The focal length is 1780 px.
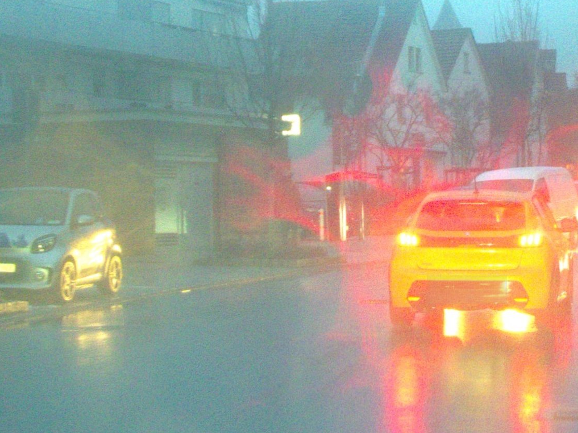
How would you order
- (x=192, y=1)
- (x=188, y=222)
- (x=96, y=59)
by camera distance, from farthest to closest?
(x=192, y=1) → (x=96, y=59) → (x=188, y=222)

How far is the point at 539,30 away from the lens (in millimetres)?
46708

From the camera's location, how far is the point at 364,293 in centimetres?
1755

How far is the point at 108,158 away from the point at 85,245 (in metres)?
13.5

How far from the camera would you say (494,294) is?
56.8 feet

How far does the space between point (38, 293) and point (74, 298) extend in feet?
1.63

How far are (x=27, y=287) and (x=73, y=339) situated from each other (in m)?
0.91

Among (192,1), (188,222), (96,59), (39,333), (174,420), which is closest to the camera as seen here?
(174,420)

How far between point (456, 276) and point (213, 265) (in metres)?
16.3

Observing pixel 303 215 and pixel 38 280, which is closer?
pixel 38 280

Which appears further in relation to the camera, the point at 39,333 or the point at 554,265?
the point at 39,333

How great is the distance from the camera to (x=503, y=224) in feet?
56.9

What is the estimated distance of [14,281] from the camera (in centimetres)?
2340

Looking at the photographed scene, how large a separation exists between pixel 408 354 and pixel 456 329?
0.53 metres

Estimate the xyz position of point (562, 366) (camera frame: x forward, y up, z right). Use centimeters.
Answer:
(1726, -146, 267)

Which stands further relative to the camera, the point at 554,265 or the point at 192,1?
the point at 192,1

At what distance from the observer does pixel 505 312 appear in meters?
17.3

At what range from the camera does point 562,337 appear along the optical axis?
56.8ft

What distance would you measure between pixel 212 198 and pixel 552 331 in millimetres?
21923

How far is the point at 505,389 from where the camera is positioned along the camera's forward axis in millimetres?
17301

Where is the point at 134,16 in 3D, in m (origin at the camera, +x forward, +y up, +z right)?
(65.17, 7.24, -5.64)

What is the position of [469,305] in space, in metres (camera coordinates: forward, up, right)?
(17.35, -0.87, 1.76)

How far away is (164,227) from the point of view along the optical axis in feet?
120
